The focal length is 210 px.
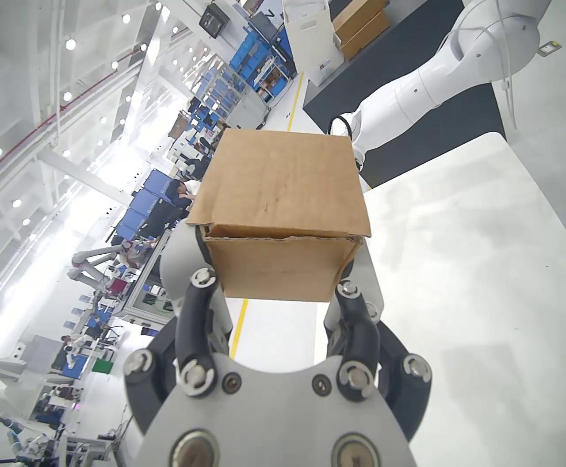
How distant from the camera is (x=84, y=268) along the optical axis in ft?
8.68

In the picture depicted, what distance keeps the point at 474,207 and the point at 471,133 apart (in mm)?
947

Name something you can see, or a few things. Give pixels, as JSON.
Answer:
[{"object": "carton", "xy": [283, 190]}]

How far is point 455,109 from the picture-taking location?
977 millimetres

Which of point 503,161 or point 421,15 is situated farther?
point 421,15

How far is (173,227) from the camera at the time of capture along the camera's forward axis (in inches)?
128.93

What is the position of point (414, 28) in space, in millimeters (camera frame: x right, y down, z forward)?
(552, -832, 763)

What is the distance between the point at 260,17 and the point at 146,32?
4076 mm

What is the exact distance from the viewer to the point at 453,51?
0.33 m

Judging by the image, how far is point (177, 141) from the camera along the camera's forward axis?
4483 millimetres

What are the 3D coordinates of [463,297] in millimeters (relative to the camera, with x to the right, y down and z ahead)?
(394, 128, 424)

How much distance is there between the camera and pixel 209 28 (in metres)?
5.98

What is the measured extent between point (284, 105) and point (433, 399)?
6191mm

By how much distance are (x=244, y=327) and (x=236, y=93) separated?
6.35 meters

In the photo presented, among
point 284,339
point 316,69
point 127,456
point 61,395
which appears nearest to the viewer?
point 316,69

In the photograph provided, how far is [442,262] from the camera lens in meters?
0.49

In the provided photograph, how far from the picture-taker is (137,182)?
298.84 inches

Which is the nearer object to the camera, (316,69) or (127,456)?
(316,69)
